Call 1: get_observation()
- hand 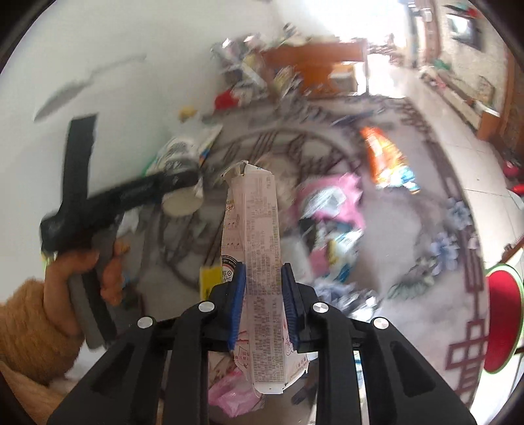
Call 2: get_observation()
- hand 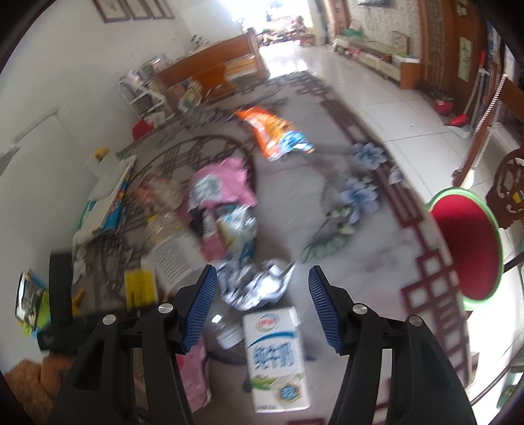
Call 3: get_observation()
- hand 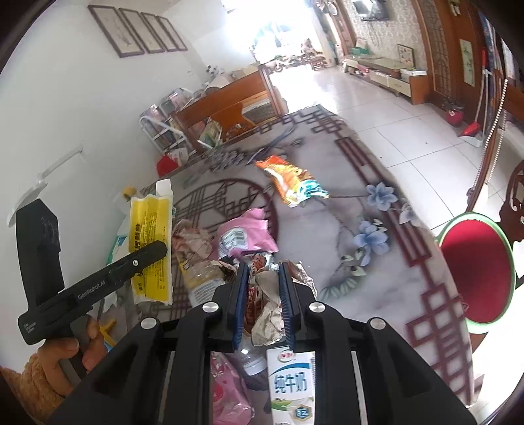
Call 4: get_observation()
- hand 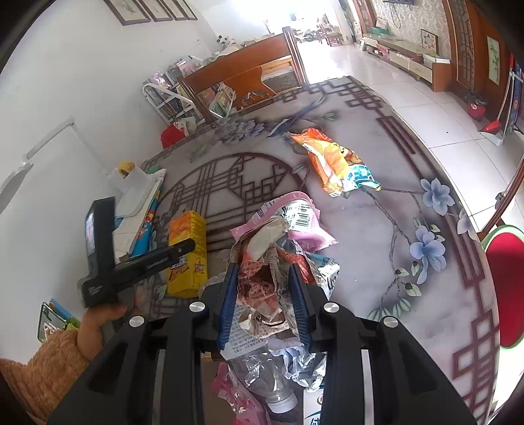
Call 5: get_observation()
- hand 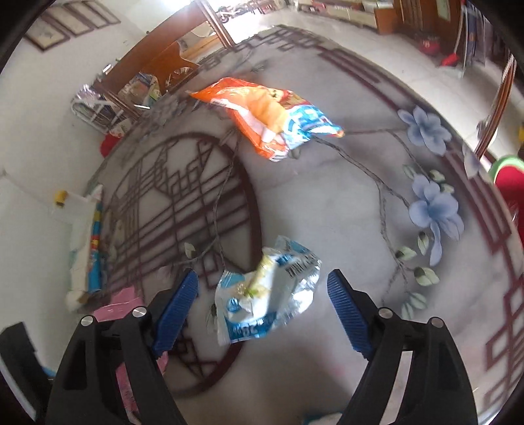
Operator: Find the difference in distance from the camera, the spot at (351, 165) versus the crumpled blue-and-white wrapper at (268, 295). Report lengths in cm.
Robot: 3.8
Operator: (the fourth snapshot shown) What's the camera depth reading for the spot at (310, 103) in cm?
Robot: 45.3
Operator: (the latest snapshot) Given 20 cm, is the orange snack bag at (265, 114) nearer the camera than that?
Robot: Yes.
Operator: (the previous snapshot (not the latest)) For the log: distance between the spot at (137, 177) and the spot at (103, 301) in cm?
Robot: 44.3
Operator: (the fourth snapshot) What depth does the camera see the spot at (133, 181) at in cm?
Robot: 48.5
